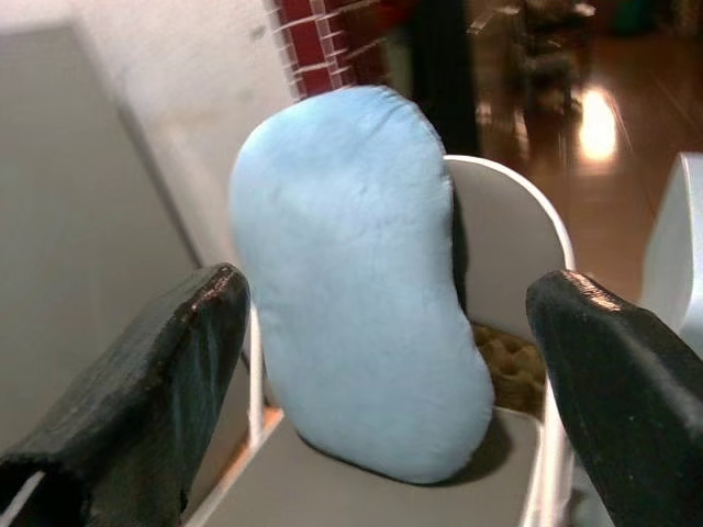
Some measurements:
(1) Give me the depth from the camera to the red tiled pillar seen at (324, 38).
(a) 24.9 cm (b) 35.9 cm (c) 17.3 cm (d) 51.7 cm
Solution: d
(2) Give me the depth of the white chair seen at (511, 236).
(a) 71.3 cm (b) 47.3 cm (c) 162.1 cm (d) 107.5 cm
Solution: b
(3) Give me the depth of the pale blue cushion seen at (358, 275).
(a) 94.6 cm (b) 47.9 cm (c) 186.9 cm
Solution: b
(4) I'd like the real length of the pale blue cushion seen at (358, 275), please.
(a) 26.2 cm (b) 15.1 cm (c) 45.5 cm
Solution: c
